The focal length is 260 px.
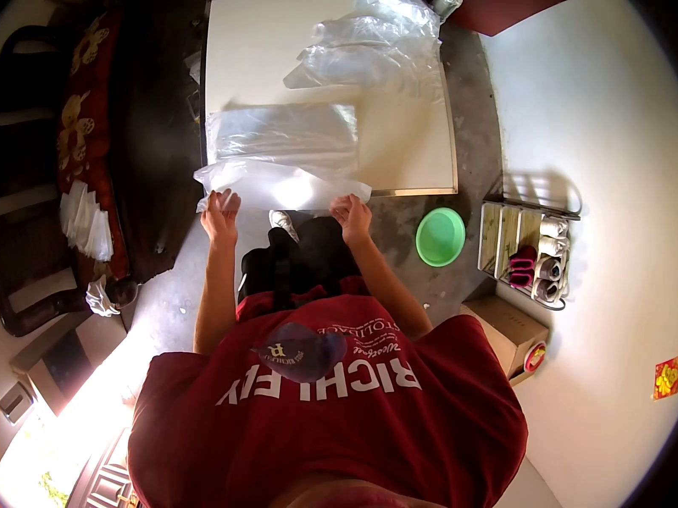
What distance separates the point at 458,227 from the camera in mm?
1362

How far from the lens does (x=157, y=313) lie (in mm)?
1224

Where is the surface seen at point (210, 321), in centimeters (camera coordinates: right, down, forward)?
(-22.1, 11.9, 40.2)

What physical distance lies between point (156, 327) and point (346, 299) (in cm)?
142.4

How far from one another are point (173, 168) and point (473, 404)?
151.3cm

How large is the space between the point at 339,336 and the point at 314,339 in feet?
0.111

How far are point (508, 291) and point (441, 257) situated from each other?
20.11 inches

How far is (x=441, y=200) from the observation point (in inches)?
56.65

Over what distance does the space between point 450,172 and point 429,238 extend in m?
0.627

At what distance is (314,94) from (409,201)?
2.820ft

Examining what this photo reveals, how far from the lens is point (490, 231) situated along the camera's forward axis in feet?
4.801

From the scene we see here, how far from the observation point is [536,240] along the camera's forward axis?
1170 mm

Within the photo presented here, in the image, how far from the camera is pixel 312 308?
40.0 cm

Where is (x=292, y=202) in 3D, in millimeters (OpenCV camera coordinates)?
(-129, -144, 708)

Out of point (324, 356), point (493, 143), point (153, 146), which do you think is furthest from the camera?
point (493, 143)

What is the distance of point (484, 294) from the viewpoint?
1532 millimetres

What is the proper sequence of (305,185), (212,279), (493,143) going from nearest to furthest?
(212,279), (305,185), (493,143)

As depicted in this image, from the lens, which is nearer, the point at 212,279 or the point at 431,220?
the point at 212,279

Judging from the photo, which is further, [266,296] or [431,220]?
[431,220]

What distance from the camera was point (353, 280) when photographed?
0.515 meters

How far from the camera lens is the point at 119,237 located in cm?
81.2

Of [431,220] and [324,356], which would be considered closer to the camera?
[324,356]

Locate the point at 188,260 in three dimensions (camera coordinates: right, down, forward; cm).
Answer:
(-82.6, 4.2, 126.0)
